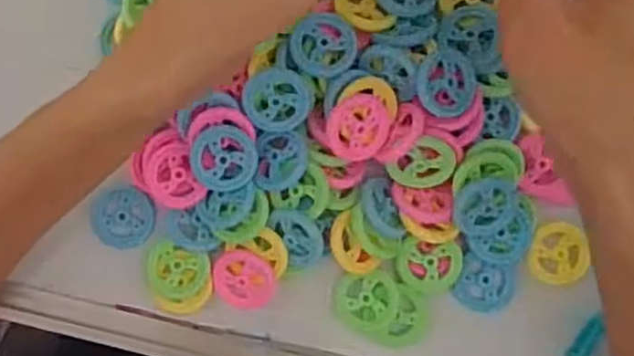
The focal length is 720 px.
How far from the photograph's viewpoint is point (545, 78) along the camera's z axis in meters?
0.265

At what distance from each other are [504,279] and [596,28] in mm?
140

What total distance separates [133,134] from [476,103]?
0.152 m

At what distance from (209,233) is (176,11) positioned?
0.122 metres

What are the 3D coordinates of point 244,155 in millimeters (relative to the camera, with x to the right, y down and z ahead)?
(-33, -10, 318)

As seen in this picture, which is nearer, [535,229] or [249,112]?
[249,112]

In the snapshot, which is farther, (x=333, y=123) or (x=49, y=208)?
(x=333, y=123)

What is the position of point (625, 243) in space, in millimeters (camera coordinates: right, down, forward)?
(108, 23, 272)

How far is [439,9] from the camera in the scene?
340mm

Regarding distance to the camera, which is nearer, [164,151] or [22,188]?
[22,188]

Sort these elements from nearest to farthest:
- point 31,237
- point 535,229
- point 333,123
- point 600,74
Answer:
point 600,74 → point 31,237 → point 333,123 → point 535,229

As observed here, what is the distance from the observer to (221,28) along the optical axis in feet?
0.792

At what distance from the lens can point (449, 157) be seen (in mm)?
328

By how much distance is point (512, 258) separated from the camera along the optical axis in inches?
13.88

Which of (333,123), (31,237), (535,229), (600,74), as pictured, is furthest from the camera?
(535,229)

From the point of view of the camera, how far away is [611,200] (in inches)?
10.56

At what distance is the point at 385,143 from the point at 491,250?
0.247ft

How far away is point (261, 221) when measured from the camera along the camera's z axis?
32.6 centimetres

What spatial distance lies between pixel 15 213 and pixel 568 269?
0.250 m

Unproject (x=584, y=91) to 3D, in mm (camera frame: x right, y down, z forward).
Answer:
(91, -30, 261)

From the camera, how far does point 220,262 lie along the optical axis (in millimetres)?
336

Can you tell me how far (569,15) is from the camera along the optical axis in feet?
0.842

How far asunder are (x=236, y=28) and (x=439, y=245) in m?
0.156
